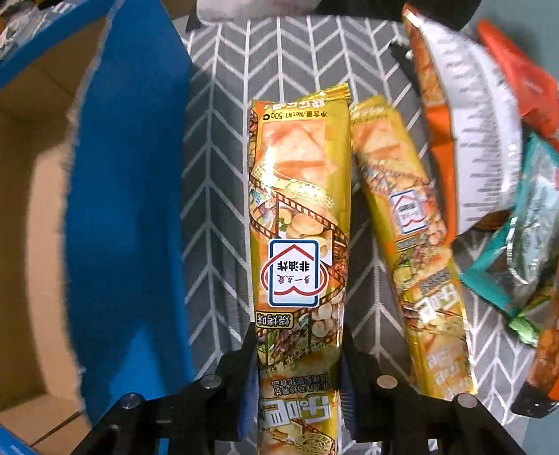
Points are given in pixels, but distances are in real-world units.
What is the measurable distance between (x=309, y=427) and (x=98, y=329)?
0.087 meters

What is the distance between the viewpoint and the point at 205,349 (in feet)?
0.422

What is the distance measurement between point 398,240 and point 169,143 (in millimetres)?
127

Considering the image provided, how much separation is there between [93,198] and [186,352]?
0.095m

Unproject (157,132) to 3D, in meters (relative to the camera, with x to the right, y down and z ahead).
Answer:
(-0.061, -0.049, 0.122)

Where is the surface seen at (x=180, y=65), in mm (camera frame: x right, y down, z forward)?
(-64, -105, 144)

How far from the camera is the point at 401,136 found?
0.124 m

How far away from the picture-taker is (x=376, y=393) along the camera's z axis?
66 mm

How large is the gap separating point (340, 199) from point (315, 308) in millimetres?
40

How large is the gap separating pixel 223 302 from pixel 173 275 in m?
0.029

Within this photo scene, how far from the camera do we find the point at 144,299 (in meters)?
0.101

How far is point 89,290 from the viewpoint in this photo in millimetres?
67

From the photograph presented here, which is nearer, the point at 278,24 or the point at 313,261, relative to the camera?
the point at 313,261

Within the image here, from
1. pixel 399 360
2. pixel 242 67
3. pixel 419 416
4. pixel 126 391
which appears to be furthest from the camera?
pixel 242 67

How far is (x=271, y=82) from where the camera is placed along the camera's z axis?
14.8 centimetres

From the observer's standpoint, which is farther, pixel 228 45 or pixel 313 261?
pixel 228 45

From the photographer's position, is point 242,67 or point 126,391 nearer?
point 126,391

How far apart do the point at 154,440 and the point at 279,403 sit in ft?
0.165

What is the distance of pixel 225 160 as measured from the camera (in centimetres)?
14.2

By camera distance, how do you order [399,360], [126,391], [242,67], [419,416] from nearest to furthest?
[419,416], [126,391], [399,360], [242,67]

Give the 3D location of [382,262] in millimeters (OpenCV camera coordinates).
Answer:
(52, 17, 129)

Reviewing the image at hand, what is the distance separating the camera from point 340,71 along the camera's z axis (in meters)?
0.146

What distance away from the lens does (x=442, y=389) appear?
0.320 ft
